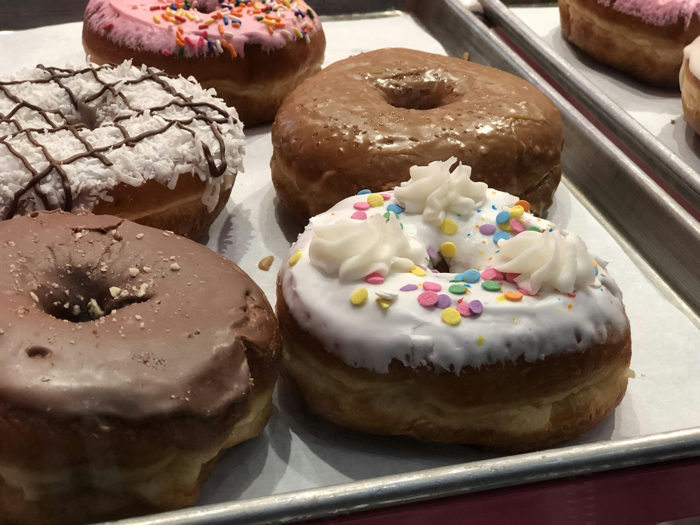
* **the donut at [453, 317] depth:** 27.1 centimetres.
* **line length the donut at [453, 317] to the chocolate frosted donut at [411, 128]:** 9.6 centimetres.
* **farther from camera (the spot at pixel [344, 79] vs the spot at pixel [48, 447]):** The spot at pixel [344, 79].
